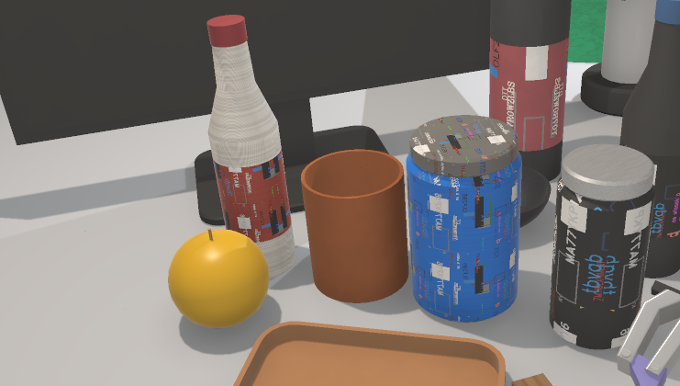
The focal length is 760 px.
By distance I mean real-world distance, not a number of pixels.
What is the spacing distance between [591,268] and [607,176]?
6.9 cm

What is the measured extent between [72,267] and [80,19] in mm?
239

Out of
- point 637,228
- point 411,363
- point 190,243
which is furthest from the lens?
point 190,243

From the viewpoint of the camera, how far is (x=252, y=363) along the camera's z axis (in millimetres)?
573

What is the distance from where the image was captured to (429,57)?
0.823 m

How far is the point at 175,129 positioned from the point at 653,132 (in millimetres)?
622

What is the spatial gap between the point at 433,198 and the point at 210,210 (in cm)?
30.4

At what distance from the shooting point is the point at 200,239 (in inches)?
24.19

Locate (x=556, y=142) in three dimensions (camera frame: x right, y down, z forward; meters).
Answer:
(0.222, -0.051, 0.782)

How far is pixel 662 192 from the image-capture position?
0.602 meters

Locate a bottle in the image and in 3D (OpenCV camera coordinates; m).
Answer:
[248, 149], at (-0.076, -0.036, 0.626)

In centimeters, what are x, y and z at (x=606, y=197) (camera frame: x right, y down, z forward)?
(17.6, 0.3, 50.6)

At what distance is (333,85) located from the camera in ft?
2.678

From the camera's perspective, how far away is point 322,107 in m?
1.024

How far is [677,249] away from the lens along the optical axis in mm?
634

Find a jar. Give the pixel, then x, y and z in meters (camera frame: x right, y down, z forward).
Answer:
(464,216), at (0.091, 0.017, 0.558)

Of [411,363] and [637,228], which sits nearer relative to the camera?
[637,228]

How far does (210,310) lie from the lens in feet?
1.951

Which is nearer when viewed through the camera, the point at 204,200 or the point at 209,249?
the point at 209,249
